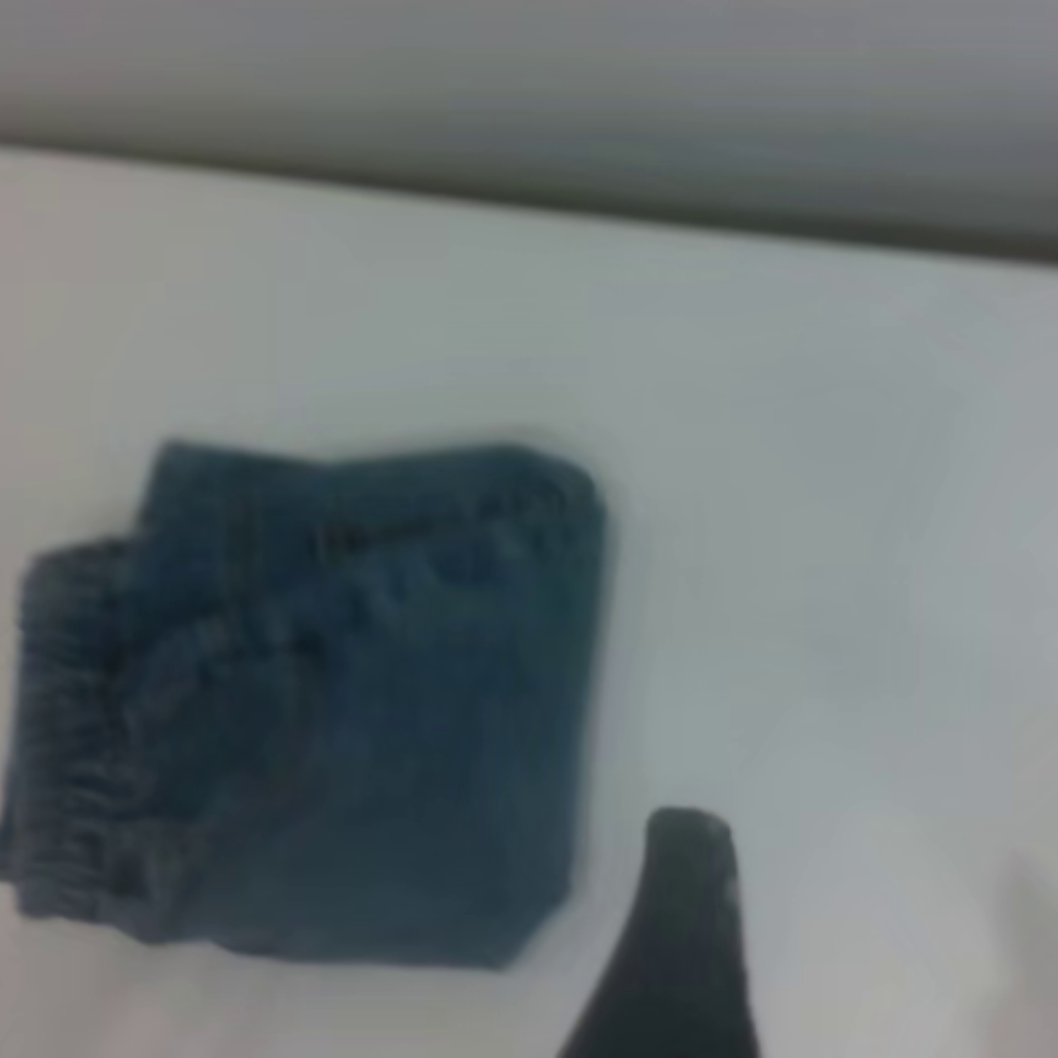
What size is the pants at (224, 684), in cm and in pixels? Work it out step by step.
Real span ≈ 24.9 cm
Edges: (21, 663), (584, 722)
Apparent span = sqrt((584 - 21)^2 + (722 - 663)^2) = 566 px
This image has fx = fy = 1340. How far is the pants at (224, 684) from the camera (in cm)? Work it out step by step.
Depth = focal length * real span / apparent span = 1340 * 24.9 / 566 = 59.0 cm
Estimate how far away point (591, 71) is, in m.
0.593
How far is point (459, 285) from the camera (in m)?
0.637
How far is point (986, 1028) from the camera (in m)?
0.495
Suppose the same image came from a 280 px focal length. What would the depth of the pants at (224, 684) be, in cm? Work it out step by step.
Depth = focal length * real span / apparent span = 280 * 24.9 / 566 = 12.3 cm
